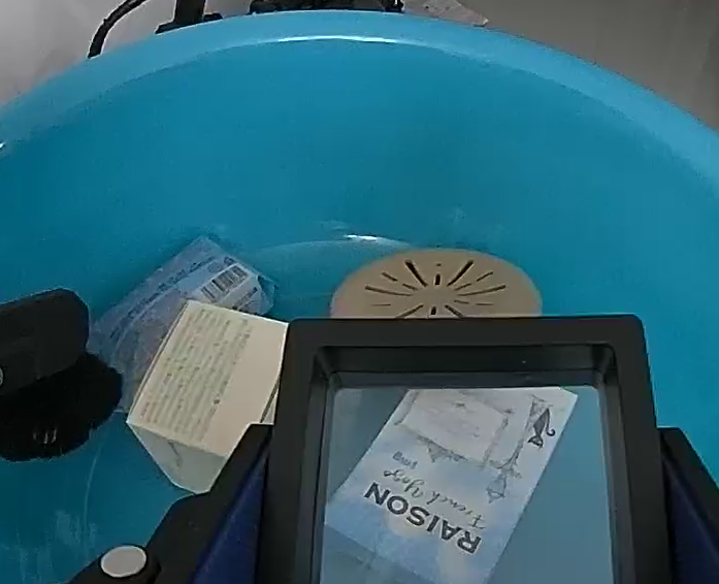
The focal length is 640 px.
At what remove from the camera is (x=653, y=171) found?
0.677 ft

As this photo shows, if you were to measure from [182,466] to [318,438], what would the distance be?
0.107 metres

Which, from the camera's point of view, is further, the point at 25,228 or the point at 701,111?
the point at 701,111

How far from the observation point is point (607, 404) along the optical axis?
4.40 inches

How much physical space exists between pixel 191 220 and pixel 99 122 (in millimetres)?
61

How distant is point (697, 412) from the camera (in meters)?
0.192

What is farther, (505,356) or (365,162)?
(365,162)

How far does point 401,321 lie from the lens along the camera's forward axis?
125mm

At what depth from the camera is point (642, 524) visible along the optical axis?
0.299ft

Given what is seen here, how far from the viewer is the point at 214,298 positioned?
247mm

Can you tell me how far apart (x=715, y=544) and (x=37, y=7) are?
41.97 inches

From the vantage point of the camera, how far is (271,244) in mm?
286

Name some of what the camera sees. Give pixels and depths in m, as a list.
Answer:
- black square-framed lens (461, 339): 0.120 m
- basin (667, 200): 0.203 m

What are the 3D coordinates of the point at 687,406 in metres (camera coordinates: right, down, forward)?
(0.113, 0.041, 0.197)

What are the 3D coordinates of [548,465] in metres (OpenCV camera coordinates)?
(0.035, 0.033, 0.113)

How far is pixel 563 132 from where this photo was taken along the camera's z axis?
0.228 metres

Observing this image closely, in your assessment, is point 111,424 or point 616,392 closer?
point 616,392

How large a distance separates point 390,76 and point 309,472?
0.608 ft
